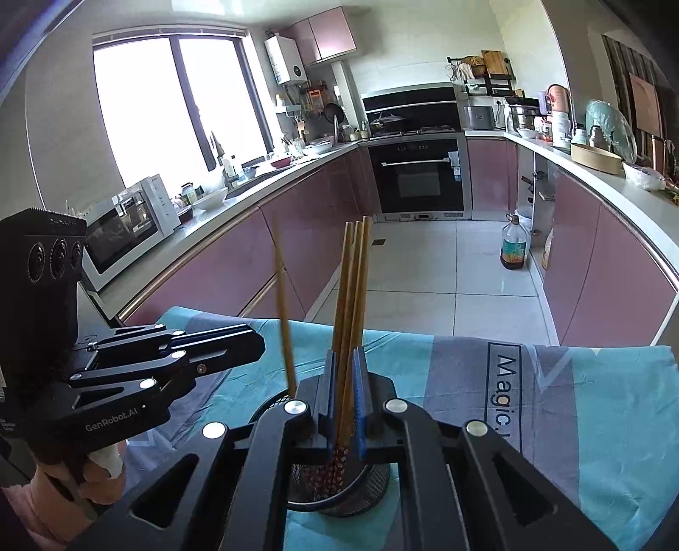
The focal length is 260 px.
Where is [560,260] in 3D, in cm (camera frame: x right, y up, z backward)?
(90.6, 13.6, -78.7)

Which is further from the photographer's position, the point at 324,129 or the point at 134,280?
the point at 324,129

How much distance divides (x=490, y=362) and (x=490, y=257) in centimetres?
150.6

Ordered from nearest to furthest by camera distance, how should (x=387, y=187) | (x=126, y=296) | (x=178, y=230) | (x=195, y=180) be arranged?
(x=126, y=296), (x=178, y=230), (x=195, y=180), (x=387, y=187)

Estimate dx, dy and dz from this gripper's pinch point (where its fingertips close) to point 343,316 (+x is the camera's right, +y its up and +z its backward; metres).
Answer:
(0.000, 0.025, -0.003)

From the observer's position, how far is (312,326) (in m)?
0.32

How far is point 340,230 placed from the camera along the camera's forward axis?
1671mm

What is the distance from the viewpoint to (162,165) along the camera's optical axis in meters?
1.06

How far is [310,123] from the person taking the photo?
193.6cm

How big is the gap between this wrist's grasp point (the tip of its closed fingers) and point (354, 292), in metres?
0.04

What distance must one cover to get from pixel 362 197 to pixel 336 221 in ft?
1.89

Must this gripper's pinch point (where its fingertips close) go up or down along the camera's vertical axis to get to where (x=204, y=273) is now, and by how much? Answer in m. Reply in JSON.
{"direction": "up", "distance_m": 0.097}

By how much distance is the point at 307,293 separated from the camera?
1.30 metres

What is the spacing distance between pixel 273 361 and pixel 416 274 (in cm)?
134.5

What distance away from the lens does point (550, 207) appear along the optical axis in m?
0.99

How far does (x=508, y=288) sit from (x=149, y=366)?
1491 mm

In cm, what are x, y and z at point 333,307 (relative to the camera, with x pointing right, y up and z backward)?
(-4.2, -8.4, -144.4)

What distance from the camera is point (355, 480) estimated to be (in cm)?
10.3

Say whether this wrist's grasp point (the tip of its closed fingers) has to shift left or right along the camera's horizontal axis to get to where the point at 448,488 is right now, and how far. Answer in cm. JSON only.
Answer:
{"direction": "right", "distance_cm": 2.3}

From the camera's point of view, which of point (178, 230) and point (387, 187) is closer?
point (178, 230)

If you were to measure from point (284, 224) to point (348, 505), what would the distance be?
110.2 cm

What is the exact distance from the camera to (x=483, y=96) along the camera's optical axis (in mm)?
1501

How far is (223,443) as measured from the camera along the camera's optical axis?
0.185 feet

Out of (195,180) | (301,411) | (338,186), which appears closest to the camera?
(301,411)

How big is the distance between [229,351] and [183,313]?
16.23 inches

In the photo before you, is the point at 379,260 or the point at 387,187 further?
the point at 387,187

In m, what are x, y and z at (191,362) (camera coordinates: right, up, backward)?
(-0.059, -0.028, -0.088)
